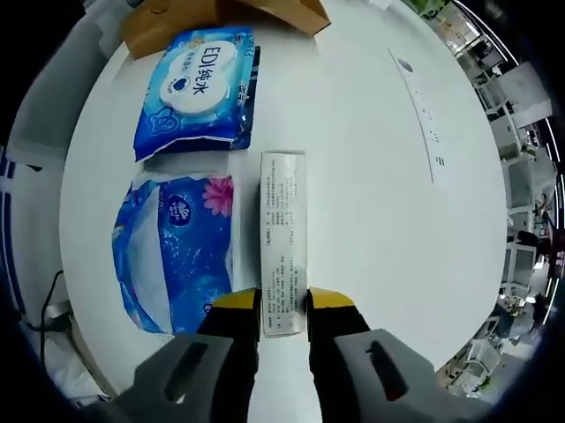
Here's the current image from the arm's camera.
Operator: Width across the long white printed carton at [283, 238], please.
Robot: 3 cm.
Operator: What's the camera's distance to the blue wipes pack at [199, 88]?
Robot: 13 cm.
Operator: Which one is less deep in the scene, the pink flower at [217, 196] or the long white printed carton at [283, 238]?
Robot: The long white printed carton.
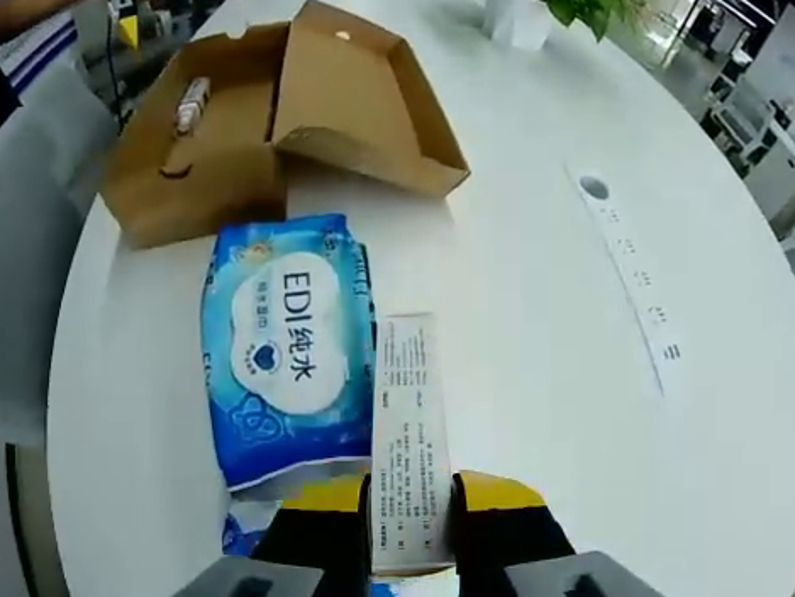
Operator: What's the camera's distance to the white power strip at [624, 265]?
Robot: 33 cm.
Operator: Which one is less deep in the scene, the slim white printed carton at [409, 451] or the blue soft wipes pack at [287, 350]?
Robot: The slim white printed carton.
